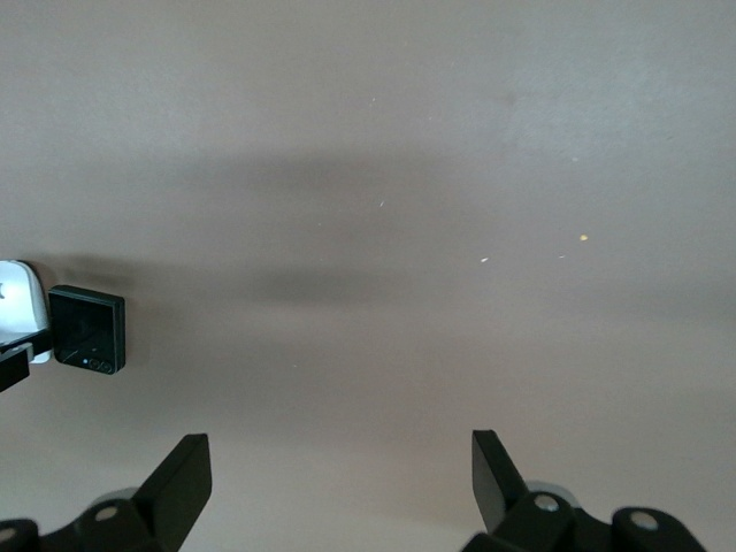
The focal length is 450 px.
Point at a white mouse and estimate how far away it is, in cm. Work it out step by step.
Pixel: (24, 315)
Opposite edges: (24, 263), (24, 335)
Size in the image = 335 - 263 = 72 px
True size: about 7.3 cm
Depth = focal length * true size / size in the image = 450 * 7.3 / 72 = 45.6 cm
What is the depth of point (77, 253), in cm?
43.9
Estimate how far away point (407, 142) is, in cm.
36.2
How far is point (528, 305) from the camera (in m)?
0.39
